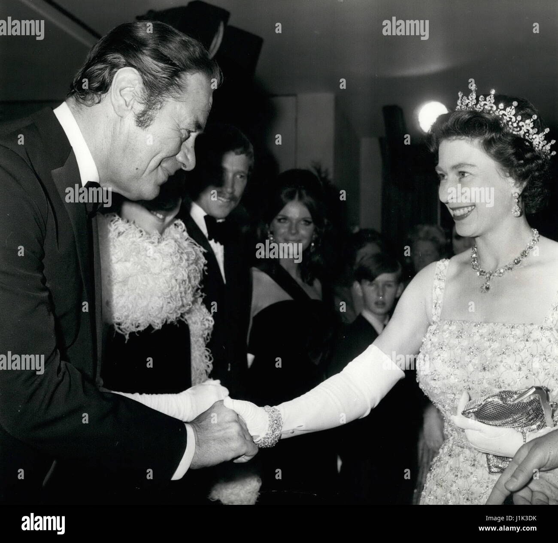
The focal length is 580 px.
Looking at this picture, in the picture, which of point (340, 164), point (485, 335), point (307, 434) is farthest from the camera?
point (340, 164)

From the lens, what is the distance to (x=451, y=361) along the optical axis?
5.50 ft

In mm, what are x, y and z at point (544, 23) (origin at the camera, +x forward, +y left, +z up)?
(3639, -1660, 1555)

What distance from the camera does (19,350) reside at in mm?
1262

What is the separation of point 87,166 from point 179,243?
61 cm

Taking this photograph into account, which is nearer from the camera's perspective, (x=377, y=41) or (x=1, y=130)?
(x=1, y=130)

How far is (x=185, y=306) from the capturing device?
80.4 inches

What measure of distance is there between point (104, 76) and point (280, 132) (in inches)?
159

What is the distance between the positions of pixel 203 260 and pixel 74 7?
2.40 metres

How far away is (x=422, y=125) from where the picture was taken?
9.34 ft

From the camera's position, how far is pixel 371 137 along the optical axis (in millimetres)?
7016

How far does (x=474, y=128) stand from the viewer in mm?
1648

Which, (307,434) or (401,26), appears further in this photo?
(401,26)

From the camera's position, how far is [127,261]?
190 cm

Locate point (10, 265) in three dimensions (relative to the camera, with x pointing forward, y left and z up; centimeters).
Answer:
(126, 58, 1)

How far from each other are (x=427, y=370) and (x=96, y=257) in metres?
0.99

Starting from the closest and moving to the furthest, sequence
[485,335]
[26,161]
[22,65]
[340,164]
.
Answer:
[26,161], [485,335], [22,65], [340,164]

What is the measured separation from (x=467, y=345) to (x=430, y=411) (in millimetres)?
892

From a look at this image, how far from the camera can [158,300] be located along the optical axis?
192cm

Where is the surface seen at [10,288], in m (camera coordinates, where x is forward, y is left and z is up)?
(1.25, 0.58, -0.04)

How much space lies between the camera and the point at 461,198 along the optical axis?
165cm

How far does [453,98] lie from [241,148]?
11.1ft
